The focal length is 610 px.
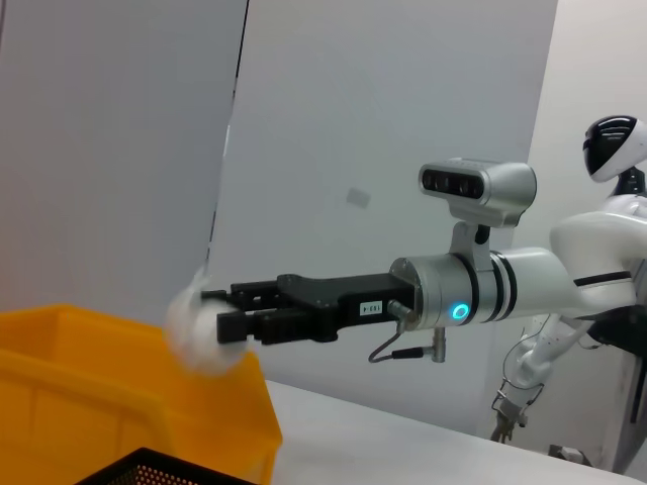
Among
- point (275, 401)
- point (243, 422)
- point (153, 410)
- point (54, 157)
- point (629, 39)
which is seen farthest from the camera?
point (629, 39)

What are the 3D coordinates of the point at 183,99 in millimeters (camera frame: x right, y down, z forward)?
(-156, -172, 726)

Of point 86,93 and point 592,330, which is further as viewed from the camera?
point 592,330

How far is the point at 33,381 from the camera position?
0.373m

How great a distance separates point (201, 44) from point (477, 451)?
0.569 metres

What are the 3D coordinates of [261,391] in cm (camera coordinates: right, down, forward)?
(-4.2, 11.2, 47.0)

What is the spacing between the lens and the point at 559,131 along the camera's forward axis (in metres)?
2.257

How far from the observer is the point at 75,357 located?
0.511 m

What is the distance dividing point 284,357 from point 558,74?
1.875 metres

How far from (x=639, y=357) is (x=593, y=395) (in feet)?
1.538

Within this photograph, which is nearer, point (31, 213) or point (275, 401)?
point (31, 213)

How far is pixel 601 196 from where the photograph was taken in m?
2.233

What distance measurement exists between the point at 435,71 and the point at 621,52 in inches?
71.24

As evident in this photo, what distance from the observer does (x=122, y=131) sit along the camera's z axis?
0.627 meters

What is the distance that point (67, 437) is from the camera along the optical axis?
36.8 centimetres

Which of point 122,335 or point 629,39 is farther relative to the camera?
point 629,39

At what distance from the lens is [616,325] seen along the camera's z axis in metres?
1.845

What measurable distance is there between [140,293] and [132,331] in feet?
0.722

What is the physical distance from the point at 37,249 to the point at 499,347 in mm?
2231

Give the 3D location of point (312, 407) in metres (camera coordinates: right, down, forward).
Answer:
(-0.005, 0.196, 0.744)

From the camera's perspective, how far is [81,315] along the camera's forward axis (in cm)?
51.4

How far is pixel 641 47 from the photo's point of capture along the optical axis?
2.243 metres

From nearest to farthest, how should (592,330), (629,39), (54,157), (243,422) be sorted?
1. (243,422)
2. (54,157)
3. (592,330)
4. (629,39)
